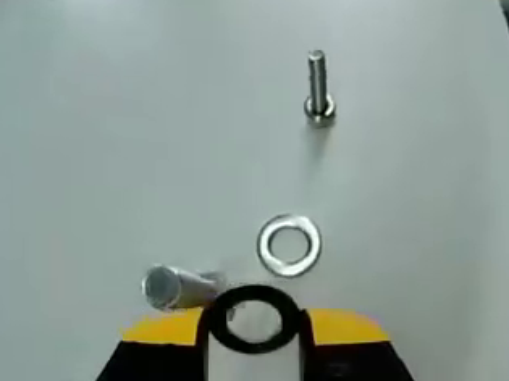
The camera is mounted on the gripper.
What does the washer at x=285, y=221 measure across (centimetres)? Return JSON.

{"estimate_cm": 3.7}

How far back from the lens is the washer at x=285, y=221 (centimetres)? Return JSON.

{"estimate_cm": 20.0}

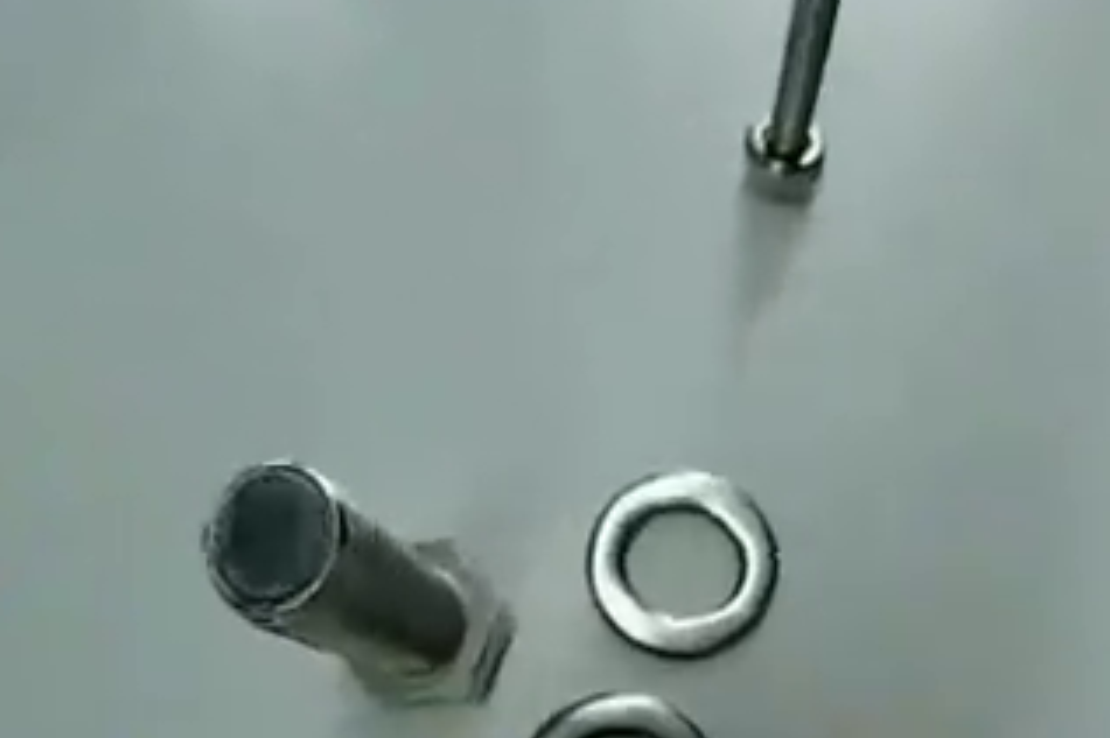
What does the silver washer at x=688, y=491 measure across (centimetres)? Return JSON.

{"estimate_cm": 3.7}

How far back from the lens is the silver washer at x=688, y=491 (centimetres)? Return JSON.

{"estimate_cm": 14.7}

